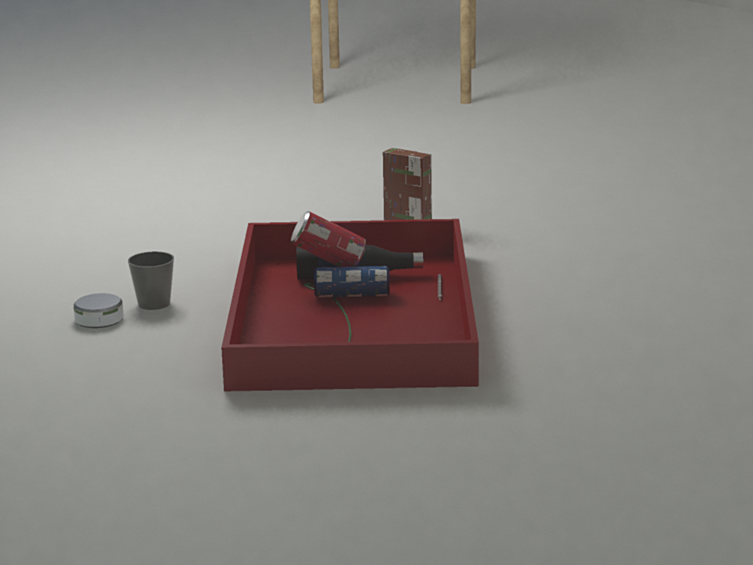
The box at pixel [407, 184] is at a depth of 10.5 feet.
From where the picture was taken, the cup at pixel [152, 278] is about 9.4 feet away.
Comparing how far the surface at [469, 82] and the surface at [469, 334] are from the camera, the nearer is the surface at [469, 334].
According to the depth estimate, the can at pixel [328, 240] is 9.5 feet from the camera.
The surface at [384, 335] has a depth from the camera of 9.1 feet.
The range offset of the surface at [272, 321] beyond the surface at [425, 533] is 2.3 feet.
